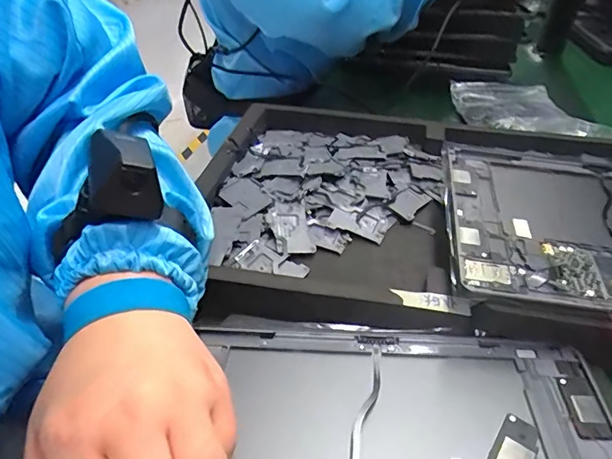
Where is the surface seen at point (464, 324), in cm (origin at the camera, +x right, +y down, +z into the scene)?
(10.2, 6.1, 29.3)

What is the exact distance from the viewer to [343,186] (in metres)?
0.428

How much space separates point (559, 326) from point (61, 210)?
0.299m

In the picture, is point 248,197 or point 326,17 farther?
point 326,17

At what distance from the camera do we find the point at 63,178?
0.923 ft

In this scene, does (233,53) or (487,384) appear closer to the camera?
(487,384)

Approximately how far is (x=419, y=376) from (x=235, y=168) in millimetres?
260

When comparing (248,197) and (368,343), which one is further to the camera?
(248,197)

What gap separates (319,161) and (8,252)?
0.863ft

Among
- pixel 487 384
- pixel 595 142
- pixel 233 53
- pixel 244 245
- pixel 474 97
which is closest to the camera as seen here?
pixel 487 384

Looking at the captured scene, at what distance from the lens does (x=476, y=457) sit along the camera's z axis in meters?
0.236

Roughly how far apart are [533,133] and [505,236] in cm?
23.5

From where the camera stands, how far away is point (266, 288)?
321mm

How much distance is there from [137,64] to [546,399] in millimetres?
342

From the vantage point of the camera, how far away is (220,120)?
2.653 feet

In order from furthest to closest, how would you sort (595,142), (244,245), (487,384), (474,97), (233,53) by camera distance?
(233,53)
(474,97)
(595,142)
(244,245)
(487,384)

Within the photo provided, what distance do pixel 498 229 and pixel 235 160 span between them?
249mm

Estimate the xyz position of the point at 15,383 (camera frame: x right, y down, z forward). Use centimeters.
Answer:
(-13.7, 7.2, 22.7)

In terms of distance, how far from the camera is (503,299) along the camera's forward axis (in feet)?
0.891

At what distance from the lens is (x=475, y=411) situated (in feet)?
0.840

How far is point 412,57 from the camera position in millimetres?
703

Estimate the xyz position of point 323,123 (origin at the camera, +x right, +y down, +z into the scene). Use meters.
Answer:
(0.020, -0.122, 0.533)

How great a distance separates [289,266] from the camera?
35.4 centimetres
